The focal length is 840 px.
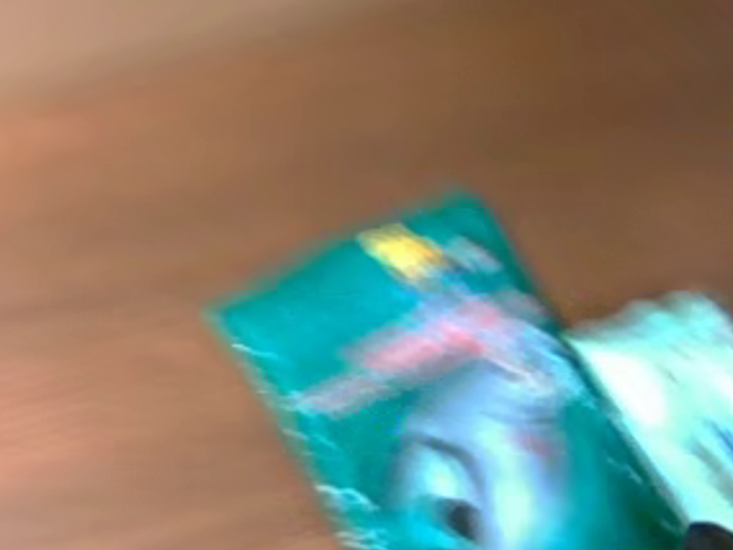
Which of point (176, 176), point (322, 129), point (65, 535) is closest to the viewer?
point (65, 535)

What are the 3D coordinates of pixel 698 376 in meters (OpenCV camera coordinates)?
(0.144, 0.044, 0.386)

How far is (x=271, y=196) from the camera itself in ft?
1.243

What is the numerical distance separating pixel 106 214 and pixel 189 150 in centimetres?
4.9

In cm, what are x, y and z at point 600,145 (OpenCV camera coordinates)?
(11.5, -6.5, 42.9)

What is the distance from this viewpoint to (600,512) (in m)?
0.348

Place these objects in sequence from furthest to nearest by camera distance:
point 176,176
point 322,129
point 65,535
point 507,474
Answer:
1. point 322,129
2. point 176,176
3. point 507,474
4. point 65,535

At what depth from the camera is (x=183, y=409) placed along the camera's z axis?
334mm

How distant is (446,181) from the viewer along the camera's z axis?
1.315ft

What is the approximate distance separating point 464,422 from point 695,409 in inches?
4.21

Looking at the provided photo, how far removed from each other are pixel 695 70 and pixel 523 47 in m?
0.094

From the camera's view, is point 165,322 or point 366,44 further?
point 366,44

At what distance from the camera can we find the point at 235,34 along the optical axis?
408 mm

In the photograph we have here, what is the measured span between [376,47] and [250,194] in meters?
0.107

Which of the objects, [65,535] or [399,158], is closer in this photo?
[65,535]

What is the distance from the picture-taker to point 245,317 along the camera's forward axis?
13.90 inches

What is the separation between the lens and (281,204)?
378 mm

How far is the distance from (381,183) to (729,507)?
0.201m

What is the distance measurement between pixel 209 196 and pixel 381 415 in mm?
124

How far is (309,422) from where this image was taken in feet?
1.106

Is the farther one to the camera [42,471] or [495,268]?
[495,268]

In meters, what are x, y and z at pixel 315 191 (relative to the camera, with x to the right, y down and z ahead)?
(-0.025, -0.039, 0.384)

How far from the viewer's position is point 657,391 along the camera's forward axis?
1.243 ft
